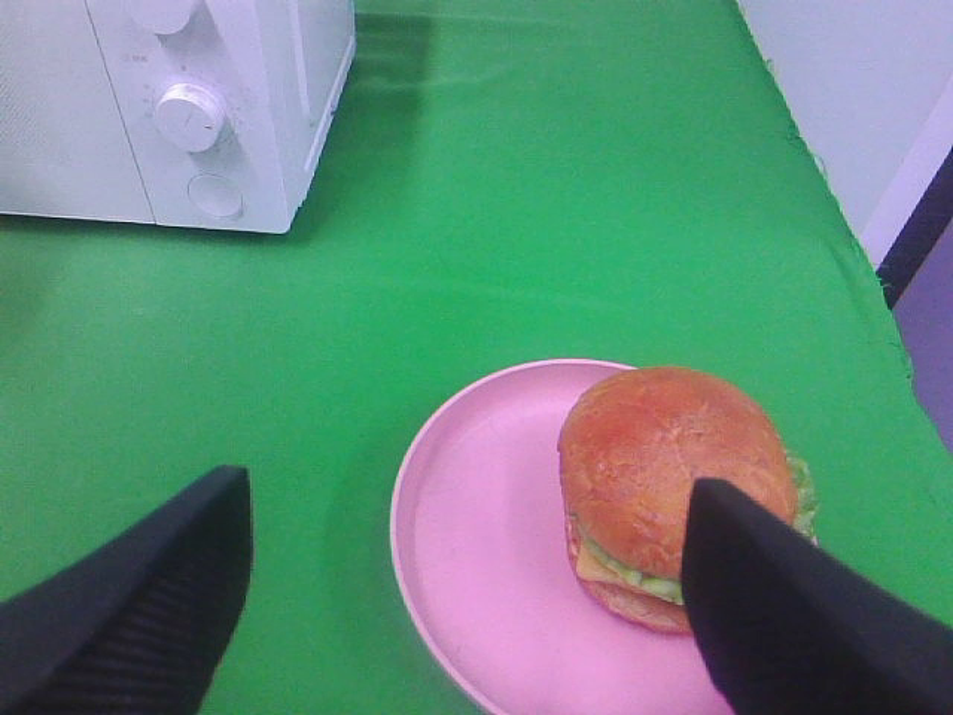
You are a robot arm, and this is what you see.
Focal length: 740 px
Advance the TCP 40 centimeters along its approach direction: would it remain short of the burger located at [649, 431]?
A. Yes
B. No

B

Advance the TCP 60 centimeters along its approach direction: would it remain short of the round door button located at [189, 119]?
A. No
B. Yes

A

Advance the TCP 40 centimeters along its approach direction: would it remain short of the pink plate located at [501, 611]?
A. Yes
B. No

B

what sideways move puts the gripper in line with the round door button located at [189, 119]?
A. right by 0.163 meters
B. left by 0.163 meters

B

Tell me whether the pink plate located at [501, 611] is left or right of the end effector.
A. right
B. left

A

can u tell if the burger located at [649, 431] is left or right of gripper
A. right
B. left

A

